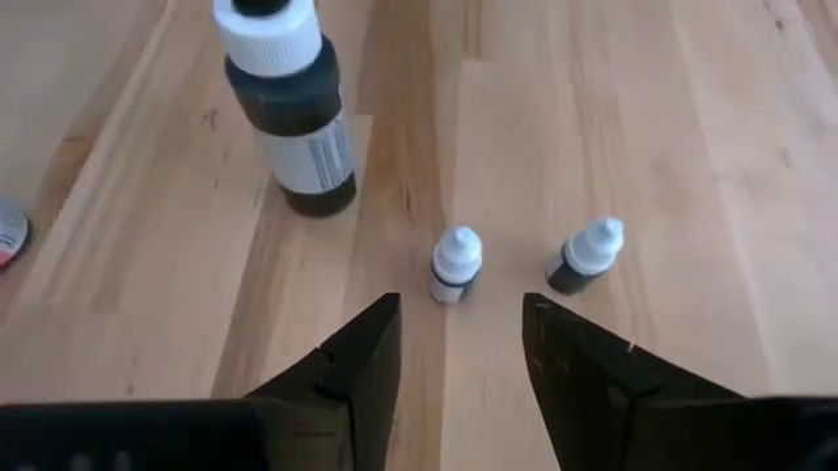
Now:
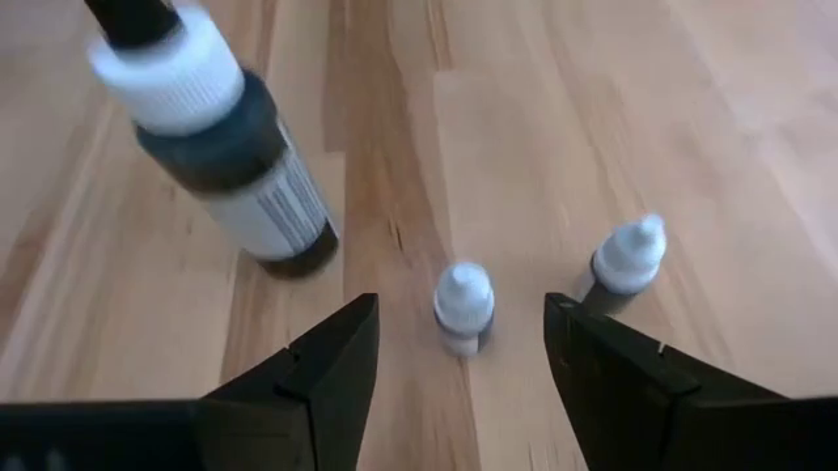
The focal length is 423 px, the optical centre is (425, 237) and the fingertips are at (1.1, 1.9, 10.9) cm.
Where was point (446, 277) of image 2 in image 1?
[448, 236]
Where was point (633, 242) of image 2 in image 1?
[599, 235]
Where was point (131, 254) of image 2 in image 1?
[171, 168]
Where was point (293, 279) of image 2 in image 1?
[313, 217]
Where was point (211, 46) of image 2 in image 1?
[307, 16]
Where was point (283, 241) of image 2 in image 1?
[317, 184]
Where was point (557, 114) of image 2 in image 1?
[562, 119]
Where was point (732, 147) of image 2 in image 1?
[701, 180]
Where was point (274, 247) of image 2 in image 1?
[308, 188]
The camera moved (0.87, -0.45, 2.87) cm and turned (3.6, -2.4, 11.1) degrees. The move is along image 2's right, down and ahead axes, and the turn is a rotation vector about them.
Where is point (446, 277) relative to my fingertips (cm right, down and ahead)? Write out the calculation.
Match in image 1: (448, 236)
Lens distortion: small
Without the rotation = (448, 236) rotated by (-3.6, 2.4, -11.1) degrees = (468, 256)
Parallax in x = 468 - 446 = 22 px
Pixels from centre = 468 - 425 = 43 px
Depth = (focal length * move right - pixels from centre * move ahead) / parallax = (423 * 0.87 - 43 * 2.87) / 22 = (368.01 - 123.41) / 22 = 244.6 / 22 = 11.1 cm
Right of the camera = (x - centre x) * depth / focal length = (446 - 425) * 11.1 / 423 = 0.6 cm
Down from the camera = (y - centre y) * depth / focal length = (277 - 237) * 11.1 / 423 = 1.0 cm
Offset = (right, down, depth) - fingertips = (0.6, 1.0, 11.1) - (1.1, 1.9, 10.9) = (-0.5, -0.9, 0.2) cm
Between the fingers? yes
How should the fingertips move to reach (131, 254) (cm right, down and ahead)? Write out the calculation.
Match in image 1: (171, 168)
Lens distortion: small
Without the rotation = (171, 168) rotated by (-3.6, 2.4, -11.1) degrees = (190, 243)
Parallax in x = 190 - 131 = 59 px
Pixels from centre = 190 - 425 = -235 px
Depth = (focal length * move right - pixels from centre * move ahead) / parallax = (423 * 0.87 - (-235) * 2.87) / 59 = (368.01 - (-674.45)) / 59 = 1042.46 / 59 = 17.7 cm
Right of the camera: about -12.5 cm
Down from the camera: about 0.7 cm
Offset = (right, down, depth) - fingertips = (-12.5, 0.7, 17.7) - (1.1, 1.9, 10.9) = (-13.6, -1.2, 6.8) cm
Between the fingers? no
